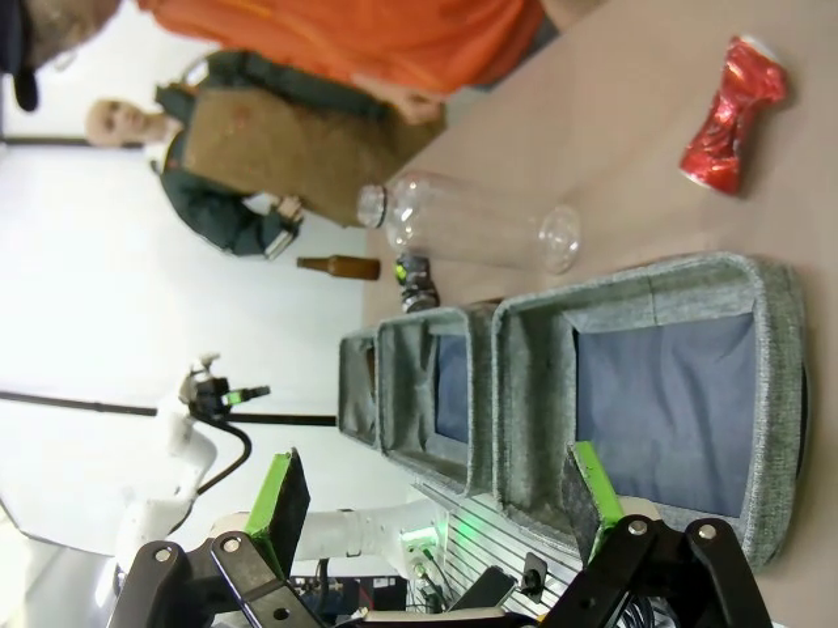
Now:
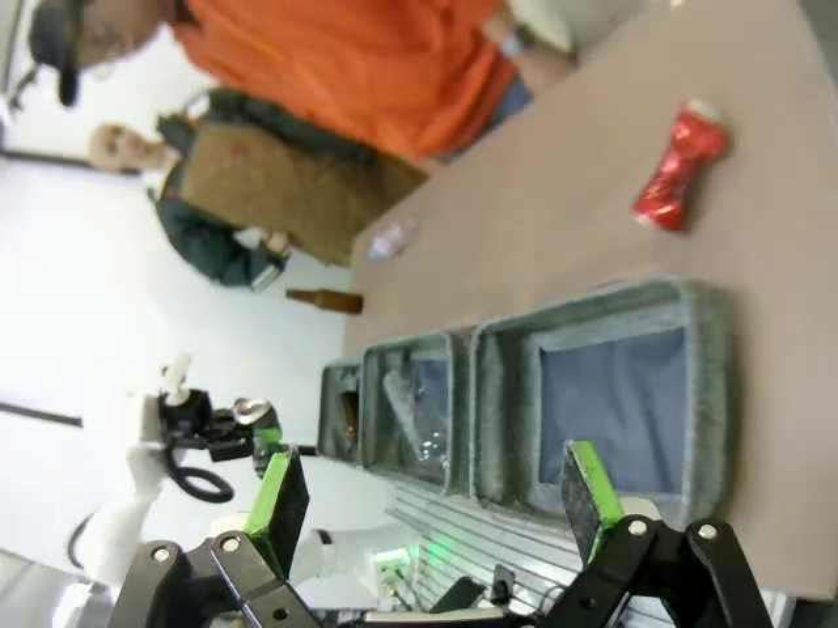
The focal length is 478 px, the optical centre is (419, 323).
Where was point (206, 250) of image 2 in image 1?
[215, 220]
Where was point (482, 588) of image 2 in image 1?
[512, 579]
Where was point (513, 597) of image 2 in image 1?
[545, 588]
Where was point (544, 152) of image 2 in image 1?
[570, 97]
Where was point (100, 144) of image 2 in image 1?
[97, 121]
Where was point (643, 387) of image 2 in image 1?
[696, 384]
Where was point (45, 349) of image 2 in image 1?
[58, 336]
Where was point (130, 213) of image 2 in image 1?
[135, 189]
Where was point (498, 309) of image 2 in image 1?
[524, 279]
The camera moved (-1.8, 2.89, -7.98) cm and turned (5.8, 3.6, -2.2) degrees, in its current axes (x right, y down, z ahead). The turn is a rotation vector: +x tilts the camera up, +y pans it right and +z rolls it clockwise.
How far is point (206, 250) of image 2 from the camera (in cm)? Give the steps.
Match in image 1: (215, 220)
Lens distortion: too large to triangulate
Depth ≈ 138.7 cm
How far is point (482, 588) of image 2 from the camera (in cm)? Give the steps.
Match in image 1: (512, 579)
Lens distortion: too large to triangulate
Depth ≈ 70.8 cm
